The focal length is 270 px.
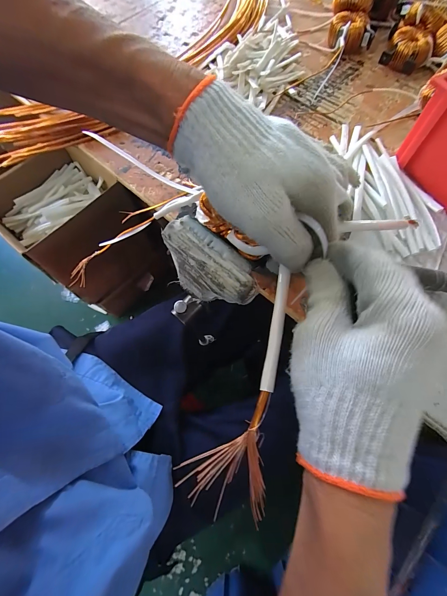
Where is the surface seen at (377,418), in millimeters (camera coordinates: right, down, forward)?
(75, 59, 132)

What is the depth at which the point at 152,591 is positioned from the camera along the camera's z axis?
0.91 m

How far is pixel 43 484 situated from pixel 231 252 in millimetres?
279

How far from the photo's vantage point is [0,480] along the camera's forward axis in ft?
0.73

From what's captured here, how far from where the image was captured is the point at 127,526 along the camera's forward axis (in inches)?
11.04

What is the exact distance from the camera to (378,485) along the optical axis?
5.10 inches

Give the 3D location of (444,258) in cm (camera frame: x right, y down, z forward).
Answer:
(30.6, -5.5, 37.5)

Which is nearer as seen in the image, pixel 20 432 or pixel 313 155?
pixel 313 155

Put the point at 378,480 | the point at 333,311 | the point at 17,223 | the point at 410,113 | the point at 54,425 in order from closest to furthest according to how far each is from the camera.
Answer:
the point at 378,480, the point at 333,311, the point at 54,425, the point at 410,113, the point at 17,223

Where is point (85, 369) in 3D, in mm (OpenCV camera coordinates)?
(-216, 112, 426)

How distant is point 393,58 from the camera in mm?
514

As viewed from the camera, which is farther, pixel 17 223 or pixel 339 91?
pixel 17 223

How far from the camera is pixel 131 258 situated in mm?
1008

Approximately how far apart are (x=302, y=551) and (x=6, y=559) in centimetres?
21.1

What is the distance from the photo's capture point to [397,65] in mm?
514

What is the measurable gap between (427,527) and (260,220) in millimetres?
658

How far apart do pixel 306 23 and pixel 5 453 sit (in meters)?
0.92

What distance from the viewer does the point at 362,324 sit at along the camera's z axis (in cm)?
15.5

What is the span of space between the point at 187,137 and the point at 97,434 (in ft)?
1.08

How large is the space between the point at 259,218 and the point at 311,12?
2.533 feet

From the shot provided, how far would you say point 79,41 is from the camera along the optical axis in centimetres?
15.4

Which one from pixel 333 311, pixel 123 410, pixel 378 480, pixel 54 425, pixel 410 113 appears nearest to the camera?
pixel 378 480

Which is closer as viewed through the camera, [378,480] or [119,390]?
[378,480]
